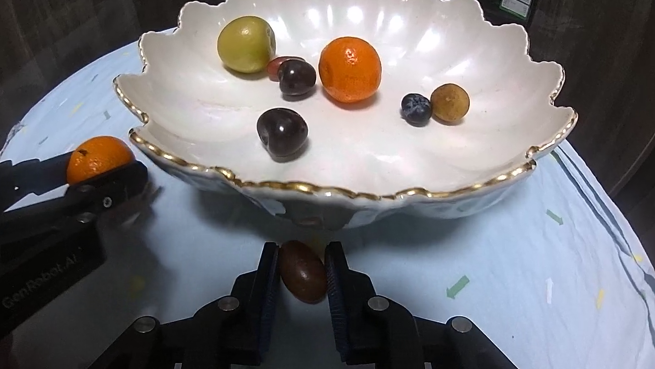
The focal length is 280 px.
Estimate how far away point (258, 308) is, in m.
0.076
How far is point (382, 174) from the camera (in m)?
0.145
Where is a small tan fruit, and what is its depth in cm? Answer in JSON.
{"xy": [449, 103], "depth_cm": 15.4}
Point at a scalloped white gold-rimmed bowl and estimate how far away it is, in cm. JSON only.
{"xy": [502, 176], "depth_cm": 6.3}
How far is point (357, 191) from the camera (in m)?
0.137
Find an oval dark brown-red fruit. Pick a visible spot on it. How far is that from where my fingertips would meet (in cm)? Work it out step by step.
Where the fingertips would meet: pixel (302, 252), depth ≈ 12.9 cm
Oval dark brown-red fruit: pixel (303, 271), depth ≈ 11.2 cm
Ahead = object depth − fingertip depth = 11.2 − 12.9 = -1.7 cm
Right of the fingertips ≈ 0.0 cm
Down from the fingertips ≈ 0.3 cm
Distance = √(ahead² + right² + down²) = √((-1.7)² + 0.0² + 0.3²) = 1.7 cm
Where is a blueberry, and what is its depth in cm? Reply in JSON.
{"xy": [416, 108], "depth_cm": 16.2}
